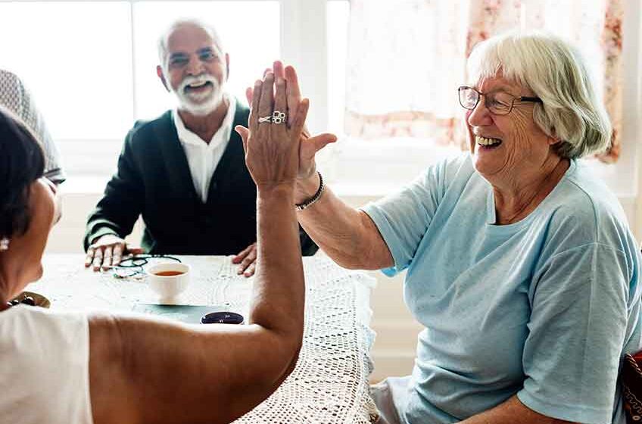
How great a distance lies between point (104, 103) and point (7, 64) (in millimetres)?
431

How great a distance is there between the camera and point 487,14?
2.78 metres

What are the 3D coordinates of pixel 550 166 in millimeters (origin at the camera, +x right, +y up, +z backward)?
(461, 91, -1537)

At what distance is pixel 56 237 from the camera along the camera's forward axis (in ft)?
9.98

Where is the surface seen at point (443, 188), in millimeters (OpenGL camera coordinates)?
(277, 54, -1729)

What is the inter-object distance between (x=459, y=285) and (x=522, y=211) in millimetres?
197

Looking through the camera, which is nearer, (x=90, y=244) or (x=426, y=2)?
(x=90, y=244)

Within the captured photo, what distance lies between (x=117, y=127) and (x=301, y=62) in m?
0.86

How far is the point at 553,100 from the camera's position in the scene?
1473mm

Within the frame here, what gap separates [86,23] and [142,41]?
26 cm

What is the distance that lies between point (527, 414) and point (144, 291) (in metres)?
0.94

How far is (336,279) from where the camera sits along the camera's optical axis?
193 cm

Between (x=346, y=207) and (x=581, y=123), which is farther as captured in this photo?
(x=346, y=207)

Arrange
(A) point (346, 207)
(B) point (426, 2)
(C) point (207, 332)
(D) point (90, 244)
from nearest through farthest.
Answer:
(C) point (207, 332) < (A) point (346, 207) < (D) point (90, 244) < (B) point (426, 2)

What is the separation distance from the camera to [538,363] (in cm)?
139

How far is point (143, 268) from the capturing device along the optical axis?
2.03 meters

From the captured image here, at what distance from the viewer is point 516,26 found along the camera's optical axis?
9.09 feet

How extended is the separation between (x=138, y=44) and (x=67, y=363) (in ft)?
8.12

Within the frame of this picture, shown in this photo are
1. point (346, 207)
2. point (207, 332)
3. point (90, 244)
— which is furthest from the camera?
point (90, 244)

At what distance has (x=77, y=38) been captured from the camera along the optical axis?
3219 millimetres

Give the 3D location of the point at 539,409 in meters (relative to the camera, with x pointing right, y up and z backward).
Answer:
(0.39, -0.36, -1.38)

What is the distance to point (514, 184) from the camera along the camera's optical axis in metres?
1.55

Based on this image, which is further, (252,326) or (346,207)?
(346,207)
